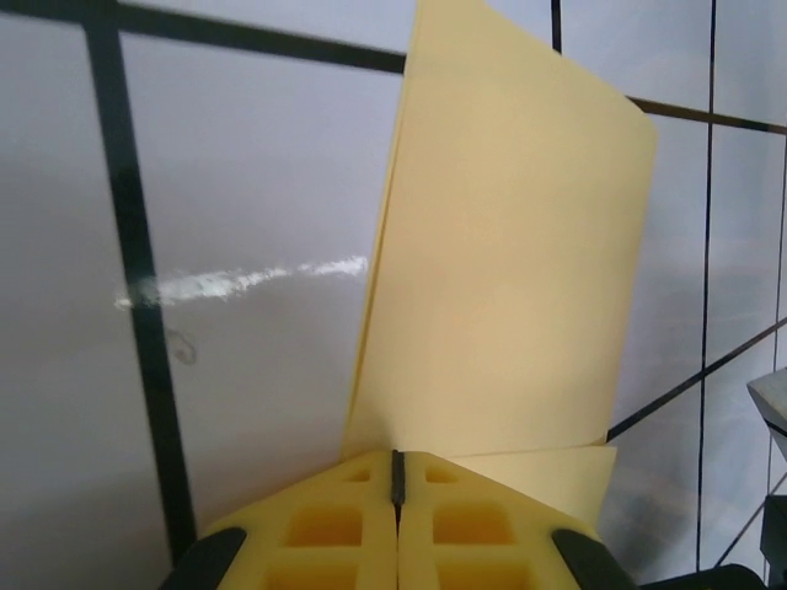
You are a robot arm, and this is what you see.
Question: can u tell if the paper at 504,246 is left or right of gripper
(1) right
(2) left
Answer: (1) right

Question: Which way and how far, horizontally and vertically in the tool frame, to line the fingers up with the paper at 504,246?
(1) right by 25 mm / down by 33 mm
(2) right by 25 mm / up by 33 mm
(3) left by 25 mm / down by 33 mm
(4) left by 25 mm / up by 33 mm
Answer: (2) right by 25 mm / up by 33 mm

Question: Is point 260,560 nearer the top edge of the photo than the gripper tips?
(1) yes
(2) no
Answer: (2) no

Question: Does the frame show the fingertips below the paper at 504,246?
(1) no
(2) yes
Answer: (2) yes

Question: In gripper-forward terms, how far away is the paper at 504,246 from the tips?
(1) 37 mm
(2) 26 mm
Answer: (1) 37 mm

